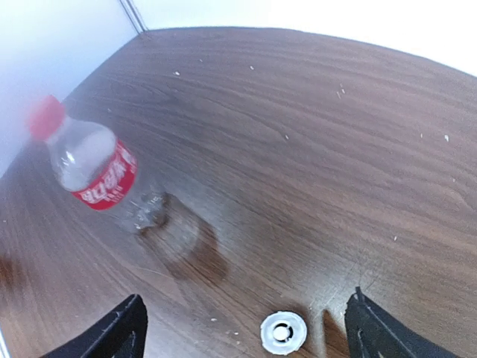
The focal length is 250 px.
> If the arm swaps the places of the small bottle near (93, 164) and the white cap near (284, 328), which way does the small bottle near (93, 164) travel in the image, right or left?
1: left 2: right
2: right
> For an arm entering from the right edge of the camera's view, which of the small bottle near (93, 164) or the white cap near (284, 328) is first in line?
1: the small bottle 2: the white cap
2: the white cap
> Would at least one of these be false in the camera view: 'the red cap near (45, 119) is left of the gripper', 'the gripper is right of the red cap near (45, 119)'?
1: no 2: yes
1: no
